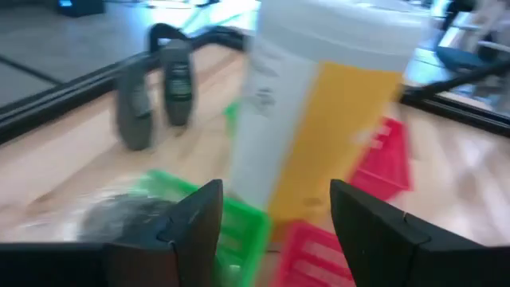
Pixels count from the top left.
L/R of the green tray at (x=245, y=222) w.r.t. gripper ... left
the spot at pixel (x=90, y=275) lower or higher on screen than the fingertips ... lower
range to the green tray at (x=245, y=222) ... 21.6 cm
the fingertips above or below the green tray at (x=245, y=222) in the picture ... above
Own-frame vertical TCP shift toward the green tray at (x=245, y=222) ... down
